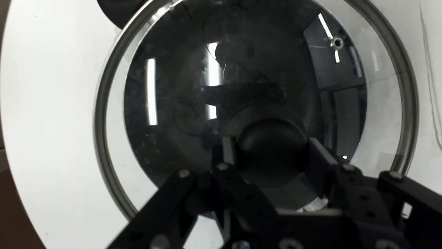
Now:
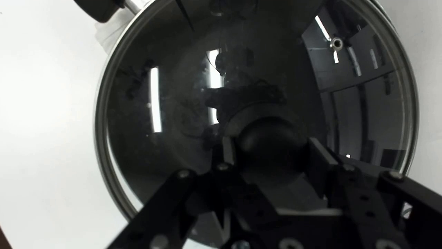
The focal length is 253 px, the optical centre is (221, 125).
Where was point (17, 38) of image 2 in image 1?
[48, 38]
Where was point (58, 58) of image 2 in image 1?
[82, 57]
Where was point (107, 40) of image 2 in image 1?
hidden
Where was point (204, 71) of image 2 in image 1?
[204, 70]
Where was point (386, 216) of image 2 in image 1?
on the gripper
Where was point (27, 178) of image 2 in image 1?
[48, 158]
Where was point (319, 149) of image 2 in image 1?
on the gripper
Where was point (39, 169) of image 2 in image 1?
[59, 151]
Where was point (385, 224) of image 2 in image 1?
on the gripper
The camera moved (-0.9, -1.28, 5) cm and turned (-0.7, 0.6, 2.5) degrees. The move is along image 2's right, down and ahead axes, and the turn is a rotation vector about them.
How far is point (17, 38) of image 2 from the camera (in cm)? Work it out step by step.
In image 1: (48, 38)
Lens distortion: small
With the camera's turn undone = (48, 38) rotated by (0.7, -0.6, -2.5) degrees = (40, 42)
Shift in x = 40 - 17 = 23 px
Pixels from centre = 40 - 221 = -181 px
Depth = (focal length * move right - pixels from centre * move ahead) / shift = (253 * (-0.9) - (-181) * 5) / 23 = (-227.7 - (-905)) / 23 = 677.3 / 23 = 29.4 cm
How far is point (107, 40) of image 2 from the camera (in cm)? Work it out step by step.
In image 1: hidden, so can't triangulate
Estimated depth ≈ 29.8 cm
